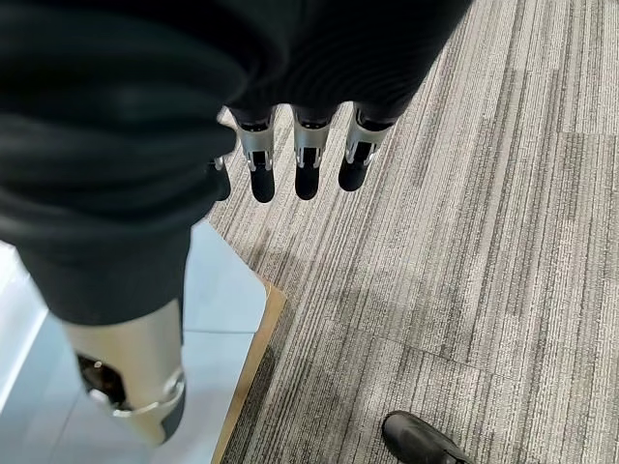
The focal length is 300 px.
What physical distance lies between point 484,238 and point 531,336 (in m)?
0.178

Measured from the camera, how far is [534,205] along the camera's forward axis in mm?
558

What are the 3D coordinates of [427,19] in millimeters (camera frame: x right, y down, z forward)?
(26, -45, 60)

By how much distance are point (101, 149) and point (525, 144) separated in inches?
29.87

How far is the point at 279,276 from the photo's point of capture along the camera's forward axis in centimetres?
65.4

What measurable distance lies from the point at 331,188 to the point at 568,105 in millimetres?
492

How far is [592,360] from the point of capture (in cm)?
46.0

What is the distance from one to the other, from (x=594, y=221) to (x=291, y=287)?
0.548 m

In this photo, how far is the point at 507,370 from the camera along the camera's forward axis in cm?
48.6

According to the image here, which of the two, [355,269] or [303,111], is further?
[355,269]

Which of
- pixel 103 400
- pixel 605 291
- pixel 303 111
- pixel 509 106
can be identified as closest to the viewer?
pixel 103 400

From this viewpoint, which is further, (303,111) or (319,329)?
(319,329)

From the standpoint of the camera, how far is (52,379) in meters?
0.138

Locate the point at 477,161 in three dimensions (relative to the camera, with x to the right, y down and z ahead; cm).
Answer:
(36.6, -17.0, 61.5)

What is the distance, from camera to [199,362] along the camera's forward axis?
0.273 m

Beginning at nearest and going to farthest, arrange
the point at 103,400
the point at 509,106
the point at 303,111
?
the point at 103,400
the point at 303,111
the point at 509,106

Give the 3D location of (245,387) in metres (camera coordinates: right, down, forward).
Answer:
(-0.094, 0.265, 0.578)

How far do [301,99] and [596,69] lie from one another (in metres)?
0.874

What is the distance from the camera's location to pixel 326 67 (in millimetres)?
70

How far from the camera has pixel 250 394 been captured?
58.3 centimetres

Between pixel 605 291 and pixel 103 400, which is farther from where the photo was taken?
pixel 605 291

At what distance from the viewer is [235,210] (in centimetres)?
77.1

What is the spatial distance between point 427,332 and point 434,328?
0.044 feet
